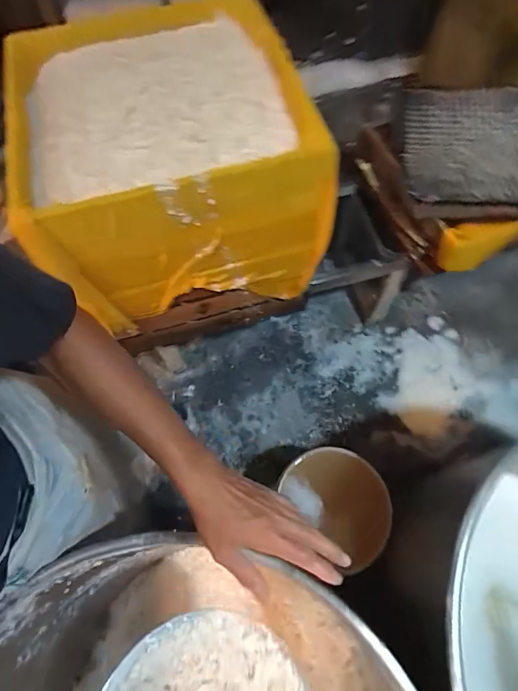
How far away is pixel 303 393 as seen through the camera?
4.950 feet

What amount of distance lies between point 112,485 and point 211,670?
0.404 metres

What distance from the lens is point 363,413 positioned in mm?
1476

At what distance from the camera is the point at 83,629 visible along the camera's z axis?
1036mm

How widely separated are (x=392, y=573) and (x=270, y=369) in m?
0.789

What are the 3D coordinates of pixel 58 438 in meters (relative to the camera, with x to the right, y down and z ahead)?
(-0.322, 0.150, 0.623)

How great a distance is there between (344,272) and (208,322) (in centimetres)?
45.3

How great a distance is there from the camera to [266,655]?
55.6cm

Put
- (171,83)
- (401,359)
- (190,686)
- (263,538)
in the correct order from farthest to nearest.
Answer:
(401,359) → (171,83) → (190,686) → (263,538)

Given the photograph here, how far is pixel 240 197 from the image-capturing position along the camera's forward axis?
2.453 feet

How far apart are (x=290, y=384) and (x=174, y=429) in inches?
43.53

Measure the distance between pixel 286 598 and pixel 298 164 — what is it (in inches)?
42.68

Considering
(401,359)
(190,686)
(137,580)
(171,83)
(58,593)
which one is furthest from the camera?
(401,359)

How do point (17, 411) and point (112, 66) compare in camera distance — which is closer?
point (17, 411)

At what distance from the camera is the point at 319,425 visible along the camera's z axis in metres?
1.456

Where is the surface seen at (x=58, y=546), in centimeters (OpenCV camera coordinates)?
(-30.4, 30.5, 59.0)

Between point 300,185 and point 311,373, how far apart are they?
915 millimetres

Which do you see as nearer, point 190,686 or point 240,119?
point 190,686

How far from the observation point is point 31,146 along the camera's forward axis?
70.0cm

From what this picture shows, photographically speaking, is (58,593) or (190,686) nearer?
(190,686)

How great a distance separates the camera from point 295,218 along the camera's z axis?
31.54 inches

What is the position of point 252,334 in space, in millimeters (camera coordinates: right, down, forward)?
(-29, -44, 1621)

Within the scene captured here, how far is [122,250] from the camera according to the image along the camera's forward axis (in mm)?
736
